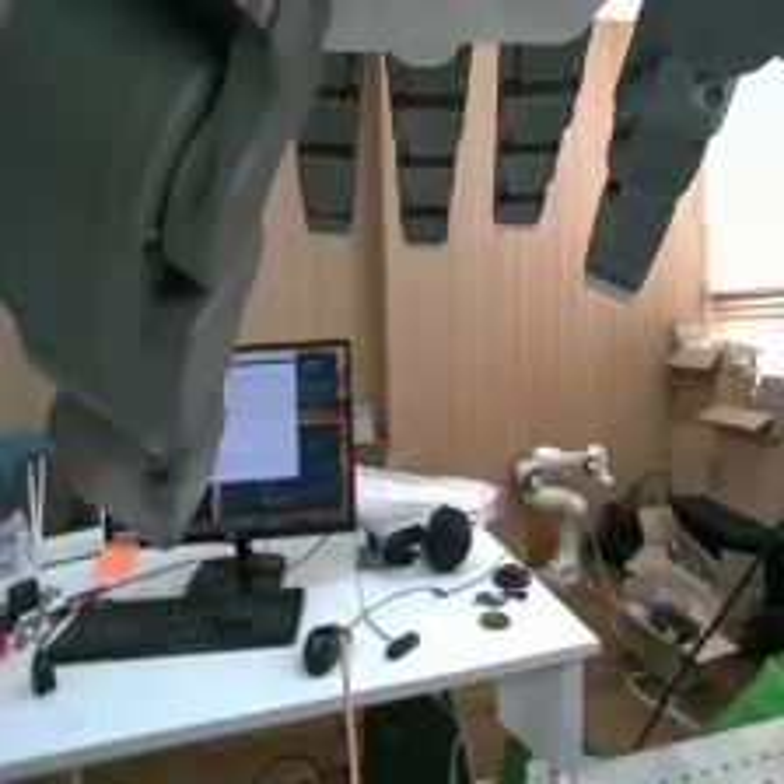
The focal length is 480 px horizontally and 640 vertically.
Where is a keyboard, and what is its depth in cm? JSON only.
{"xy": [152, 628], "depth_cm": 88.0}
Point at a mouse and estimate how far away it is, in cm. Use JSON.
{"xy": [323, 649], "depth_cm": 77.8}
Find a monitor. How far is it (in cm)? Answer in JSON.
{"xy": [285, 463], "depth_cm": 105.6}
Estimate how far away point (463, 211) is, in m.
2.672
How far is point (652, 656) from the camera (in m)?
2.126
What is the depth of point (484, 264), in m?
2.708
